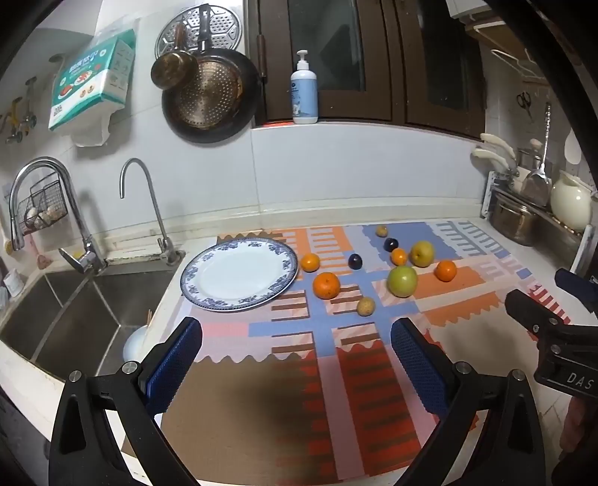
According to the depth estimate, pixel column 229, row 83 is 14 inches from the camera.
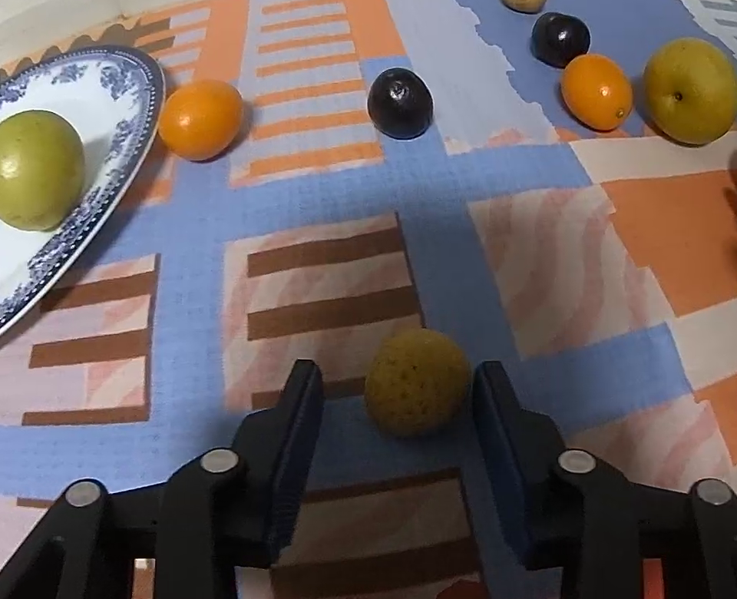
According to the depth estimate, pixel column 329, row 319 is 6 inches from the camera.
